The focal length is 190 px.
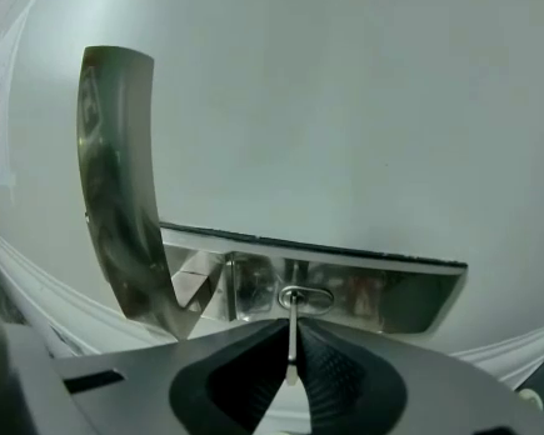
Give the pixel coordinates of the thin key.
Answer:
[293,348]

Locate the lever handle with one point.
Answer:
(114, 181)

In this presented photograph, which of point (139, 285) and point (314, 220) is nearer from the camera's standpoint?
point (139, 285)

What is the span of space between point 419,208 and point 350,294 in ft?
0.239

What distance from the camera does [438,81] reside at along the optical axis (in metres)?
0.072

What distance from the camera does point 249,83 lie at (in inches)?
3.62

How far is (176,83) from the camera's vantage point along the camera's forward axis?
3.81 inches

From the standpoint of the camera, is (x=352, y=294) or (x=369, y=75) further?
(x=352, y=294)

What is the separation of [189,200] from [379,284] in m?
0.137

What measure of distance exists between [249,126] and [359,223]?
3.33 inches

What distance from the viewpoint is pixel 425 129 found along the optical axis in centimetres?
8.3

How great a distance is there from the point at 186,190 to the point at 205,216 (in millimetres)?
21

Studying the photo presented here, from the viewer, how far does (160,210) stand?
0.124 m

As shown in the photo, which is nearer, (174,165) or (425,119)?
(425,119)

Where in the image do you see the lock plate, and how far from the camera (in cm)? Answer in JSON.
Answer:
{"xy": [389, 289], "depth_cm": 11.0}

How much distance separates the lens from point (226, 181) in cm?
11.0

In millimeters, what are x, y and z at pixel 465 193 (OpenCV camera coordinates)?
(127, -18, 88)

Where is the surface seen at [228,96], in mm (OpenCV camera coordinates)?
(-25, -67, 96)

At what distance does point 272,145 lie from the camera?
101 mm

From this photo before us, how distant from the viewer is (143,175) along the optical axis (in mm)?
58
